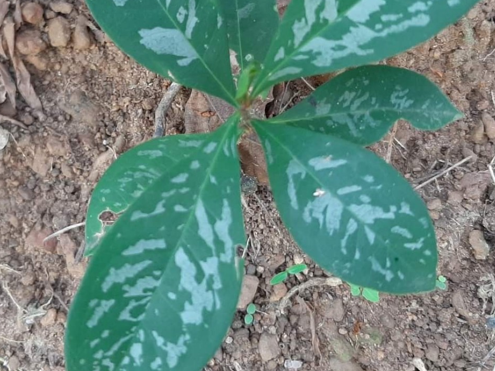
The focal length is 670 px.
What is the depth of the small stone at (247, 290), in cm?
37.8
